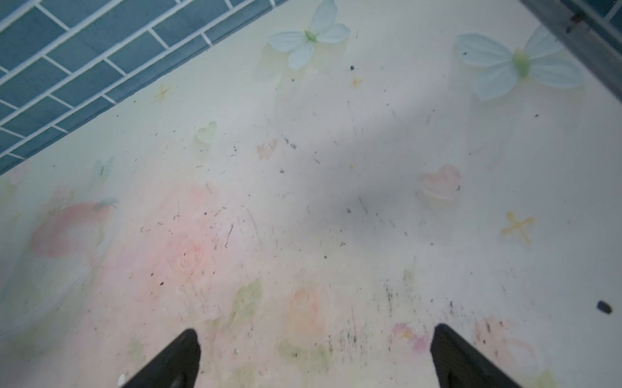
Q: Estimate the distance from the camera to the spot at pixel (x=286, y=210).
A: 26.3 centimeters
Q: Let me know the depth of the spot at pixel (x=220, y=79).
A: 36.6 centimeters
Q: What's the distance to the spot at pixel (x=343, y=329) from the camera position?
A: 21.0 centimeters
